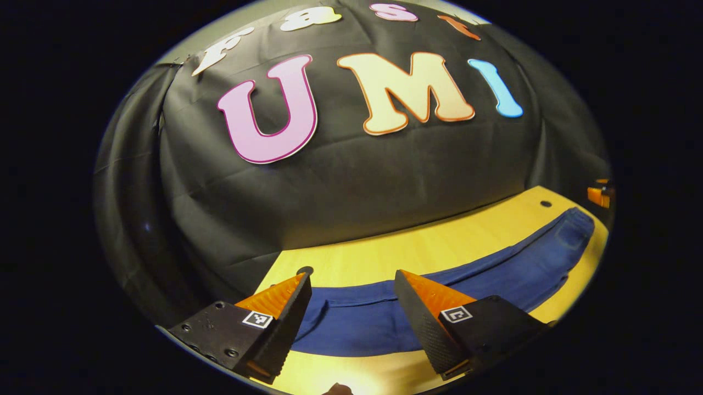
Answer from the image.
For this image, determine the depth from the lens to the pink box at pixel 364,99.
The camera can't see the pink box from here.
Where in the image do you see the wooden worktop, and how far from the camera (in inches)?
417,249, 16.4 inches
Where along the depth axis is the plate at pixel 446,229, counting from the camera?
I can't tell, because I don't see any plate.
